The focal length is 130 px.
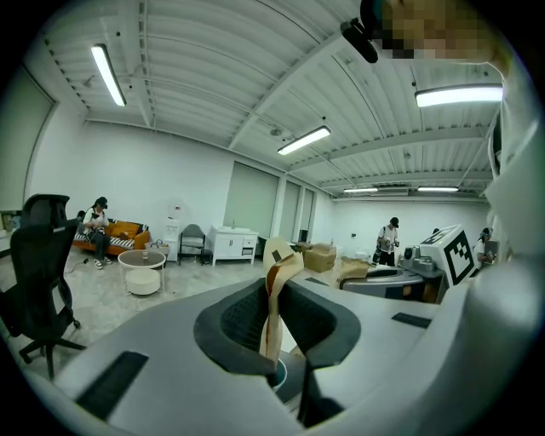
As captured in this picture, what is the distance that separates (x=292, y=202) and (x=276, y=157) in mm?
1759

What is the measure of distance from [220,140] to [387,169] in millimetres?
4787

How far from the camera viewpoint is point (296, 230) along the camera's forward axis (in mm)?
4902

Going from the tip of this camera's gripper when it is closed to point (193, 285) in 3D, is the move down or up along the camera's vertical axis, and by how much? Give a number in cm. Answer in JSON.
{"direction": "down", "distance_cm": 104.5}

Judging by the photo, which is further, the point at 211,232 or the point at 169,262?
the point at 211,232

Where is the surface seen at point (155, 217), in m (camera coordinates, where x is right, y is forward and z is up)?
(-2.688, 2.318, 0.005)

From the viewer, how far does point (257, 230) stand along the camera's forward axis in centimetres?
401.1

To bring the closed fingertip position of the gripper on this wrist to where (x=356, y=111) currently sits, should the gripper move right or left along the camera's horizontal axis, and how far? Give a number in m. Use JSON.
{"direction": "right", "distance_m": 1.331}

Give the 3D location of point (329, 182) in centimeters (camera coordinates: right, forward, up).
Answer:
(223.0, 482.2, 140.7)

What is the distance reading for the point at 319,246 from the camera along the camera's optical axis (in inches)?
153.17

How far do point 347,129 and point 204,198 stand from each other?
3.500m

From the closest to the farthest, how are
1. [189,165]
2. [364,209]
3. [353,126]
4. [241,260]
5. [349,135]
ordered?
[353,126] → [349,135] → [189,165] → [241,260] → [364,209]

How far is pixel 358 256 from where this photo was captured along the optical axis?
4512mm

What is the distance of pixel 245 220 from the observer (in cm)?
374.4

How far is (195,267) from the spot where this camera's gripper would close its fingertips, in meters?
2.977

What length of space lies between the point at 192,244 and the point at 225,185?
169.5 centimetres

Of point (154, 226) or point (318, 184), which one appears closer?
point (154, 226)

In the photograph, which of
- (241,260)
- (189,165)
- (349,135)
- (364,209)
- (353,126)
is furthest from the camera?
(364,209)

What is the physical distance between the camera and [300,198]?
194.83 inches

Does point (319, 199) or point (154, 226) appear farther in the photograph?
point (319, 199)

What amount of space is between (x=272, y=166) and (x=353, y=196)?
3.923 meters

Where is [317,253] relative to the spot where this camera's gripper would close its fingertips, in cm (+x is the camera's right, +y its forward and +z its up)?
(126.2, 351.5, -99.7)

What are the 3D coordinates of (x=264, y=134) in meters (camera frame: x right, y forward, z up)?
(-0.220, 2.627, 1.906)

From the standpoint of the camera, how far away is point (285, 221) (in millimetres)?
4691

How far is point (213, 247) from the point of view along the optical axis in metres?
2.745

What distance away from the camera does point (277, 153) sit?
137.51 inches

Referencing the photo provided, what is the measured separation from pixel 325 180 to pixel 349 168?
56.73 inches
